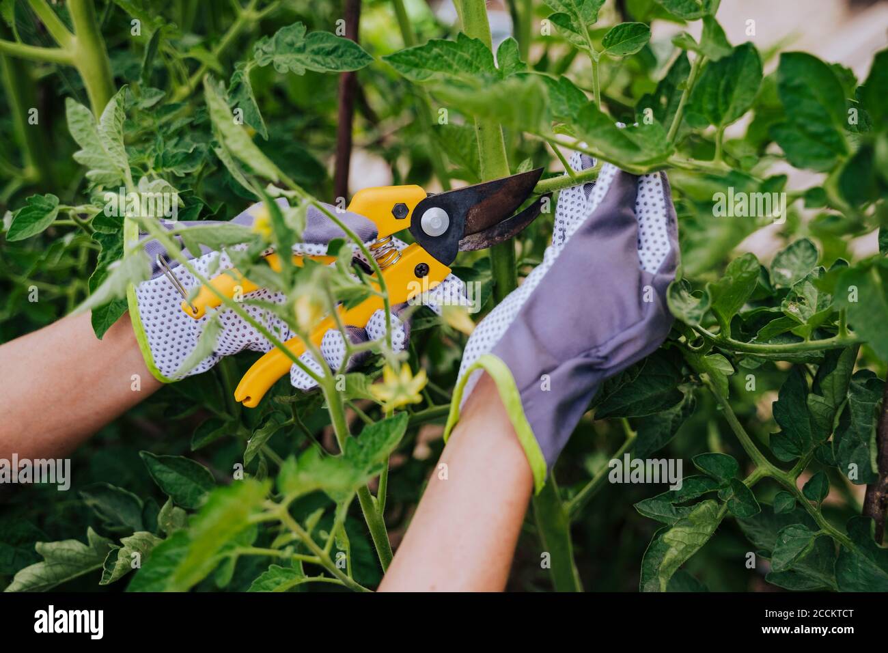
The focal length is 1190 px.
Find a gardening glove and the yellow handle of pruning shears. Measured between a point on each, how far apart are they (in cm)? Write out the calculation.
Gardening glove: pixel (236, 331), depth ~ 64.2 cm
Yellow handle of pruning shears: pixel (363, 203), depth ~ 62.1 cm
Offset in the image plane ~ 9.7 cm
Depth offset = 64.2 - 62.1 = 2.1 cm
Straight-line distance = sqrt(offset in the image plane**2 + depth offset**2) = sqrt(9.7**2 + 2.1**2) = 9.9 cm
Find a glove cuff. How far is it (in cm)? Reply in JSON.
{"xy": [134, 308], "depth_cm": 63.0}
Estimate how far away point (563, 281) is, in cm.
57.1
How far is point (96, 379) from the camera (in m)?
0.66
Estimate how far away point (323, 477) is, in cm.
47.7
